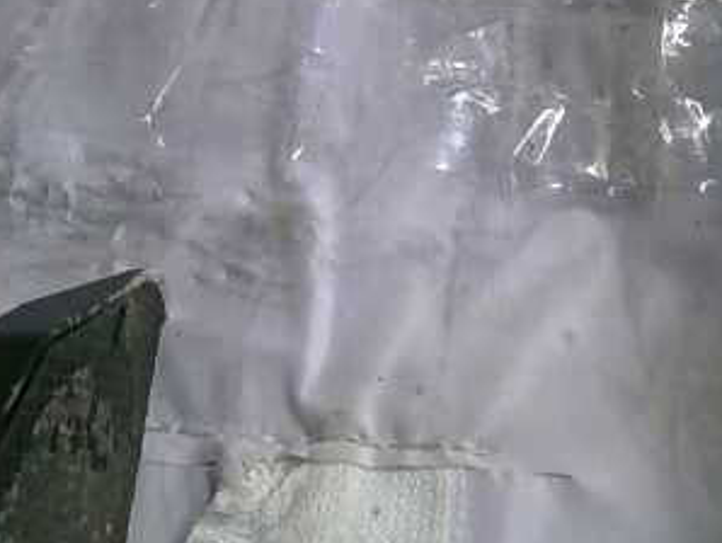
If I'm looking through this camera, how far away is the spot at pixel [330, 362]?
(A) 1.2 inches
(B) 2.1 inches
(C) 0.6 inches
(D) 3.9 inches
D
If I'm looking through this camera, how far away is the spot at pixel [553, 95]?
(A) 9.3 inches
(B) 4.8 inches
B
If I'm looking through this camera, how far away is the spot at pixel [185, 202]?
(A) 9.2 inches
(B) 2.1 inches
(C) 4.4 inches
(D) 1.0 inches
C
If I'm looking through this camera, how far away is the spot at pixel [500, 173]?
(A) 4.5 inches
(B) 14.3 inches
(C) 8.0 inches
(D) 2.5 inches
A
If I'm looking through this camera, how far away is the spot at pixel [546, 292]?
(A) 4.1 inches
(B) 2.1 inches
A
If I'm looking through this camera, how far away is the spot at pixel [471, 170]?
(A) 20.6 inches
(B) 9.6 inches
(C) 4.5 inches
C
